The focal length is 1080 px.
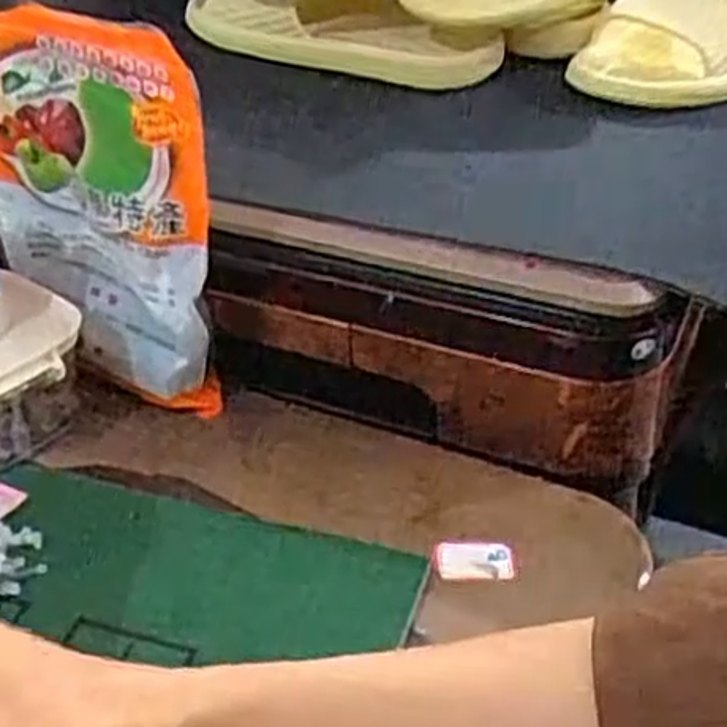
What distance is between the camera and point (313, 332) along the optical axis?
612mm

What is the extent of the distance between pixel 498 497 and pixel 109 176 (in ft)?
0.850

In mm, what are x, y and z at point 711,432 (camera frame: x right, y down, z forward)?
(292, 57, 920)

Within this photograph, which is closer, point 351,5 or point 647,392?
point 647,392

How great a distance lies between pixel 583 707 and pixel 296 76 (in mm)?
481

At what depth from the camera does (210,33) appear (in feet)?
2.585

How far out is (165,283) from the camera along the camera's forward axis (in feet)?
1.882

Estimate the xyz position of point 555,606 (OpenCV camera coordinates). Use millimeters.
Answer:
(88, 111, 509)

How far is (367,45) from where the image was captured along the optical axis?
2.333ft

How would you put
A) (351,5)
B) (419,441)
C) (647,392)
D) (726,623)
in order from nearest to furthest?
1. (726,623)
2. (647,392)
3. (419,441)
4. (351,5)

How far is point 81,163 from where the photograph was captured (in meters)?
0.549

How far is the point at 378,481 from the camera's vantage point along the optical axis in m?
0.569

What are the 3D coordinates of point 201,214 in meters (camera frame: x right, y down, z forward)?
(-0.083, -0.076, 0.547)

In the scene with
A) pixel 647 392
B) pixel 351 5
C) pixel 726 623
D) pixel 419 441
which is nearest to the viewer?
pixel 726 623

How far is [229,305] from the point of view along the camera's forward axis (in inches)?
24.50

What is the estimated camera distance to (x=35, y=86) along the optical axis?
0.544 m

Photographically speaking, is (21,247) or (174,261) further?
(21,247)

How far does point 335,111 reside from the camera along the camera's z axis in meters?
0.668

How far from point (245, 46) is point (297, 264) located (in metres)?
0.263

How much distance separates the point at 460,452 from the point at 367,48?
0.285 m

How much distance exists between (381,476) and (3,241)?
26.5cm

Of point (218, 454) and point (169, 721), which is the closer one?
point (169, 721)

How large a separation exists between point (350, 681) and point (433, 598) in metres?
0.160
